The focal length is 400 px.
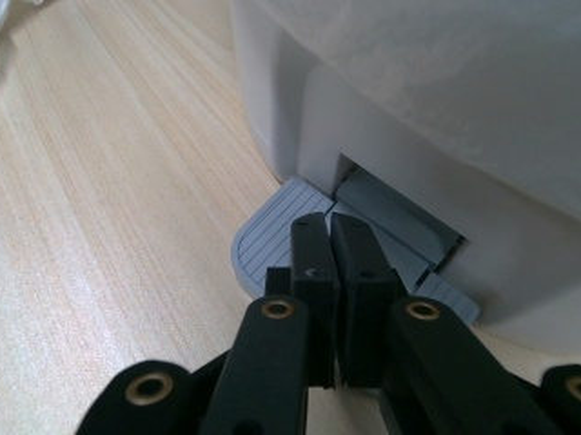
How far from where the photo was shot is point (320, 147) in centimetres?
10.8

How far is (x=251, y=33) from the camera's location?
9.4 cm

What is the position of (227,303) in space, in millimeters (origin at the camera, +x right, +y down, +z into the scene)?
(-19, 26, 119)

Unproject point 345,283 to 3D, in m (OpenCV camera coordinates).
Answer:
(0.010, 0.012, 0.074)

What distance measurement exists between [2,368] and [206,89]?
0.118 metres

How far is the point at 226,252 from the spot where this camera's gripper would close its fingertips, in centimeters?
3.2

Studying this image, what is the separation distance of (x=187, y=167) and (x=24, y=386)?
8.2cm

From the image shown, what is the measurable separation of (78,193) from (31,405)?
6.7 centimetres

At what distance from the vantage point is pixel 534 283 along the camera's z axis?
8.5 centimetres

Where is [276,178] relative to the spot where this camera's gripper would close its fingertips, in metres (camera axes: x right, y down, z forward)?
(-0.012, -0.020, 0.025)

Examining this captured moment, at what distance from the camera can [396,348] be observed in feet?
0.206

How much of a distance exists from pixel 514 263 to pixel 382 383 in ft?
0.130

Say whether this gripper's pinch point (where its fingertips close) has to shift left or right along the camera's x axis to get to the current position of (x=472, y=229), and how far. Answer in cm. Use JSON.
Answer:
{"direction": "right", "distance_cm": 3.4}

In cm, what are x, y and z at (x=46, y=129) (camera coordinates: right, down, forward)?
(-9.3, -3.3, 14.7)

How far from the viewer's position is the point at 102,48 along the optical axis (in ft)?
0.561

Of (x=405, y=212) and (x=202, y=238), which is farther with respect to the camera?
(x=202, y=238)

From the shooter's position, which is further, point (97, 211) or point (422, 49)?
point (97, 211)

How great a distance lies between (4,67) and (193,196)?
10.5 cm

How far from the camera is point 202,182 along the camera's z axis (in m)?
0.140

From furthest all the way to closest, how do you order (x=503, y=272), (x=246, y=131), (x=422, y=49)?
(x=246, y=131)
(x=503, y=272)
(x=422, y=49)

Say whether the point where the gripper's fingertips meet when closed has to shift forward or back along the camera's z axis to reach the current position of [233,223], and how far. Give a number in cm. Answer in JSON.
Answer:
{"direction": "forward", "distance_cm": 2.0}

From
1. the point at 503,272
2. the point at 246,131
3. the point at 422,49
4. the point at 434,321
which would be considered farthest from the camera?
the point at 246,131

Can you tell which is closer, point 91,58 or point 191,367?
point 191,367

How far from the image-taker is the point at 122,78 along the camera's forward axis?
0.533 ft

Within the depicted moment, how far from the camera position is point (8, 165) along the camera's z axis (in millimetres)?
138

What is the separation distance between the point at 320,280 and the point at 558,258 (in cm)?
4.5

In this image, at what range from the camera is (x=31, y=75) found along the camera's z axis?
16.1 centimetres
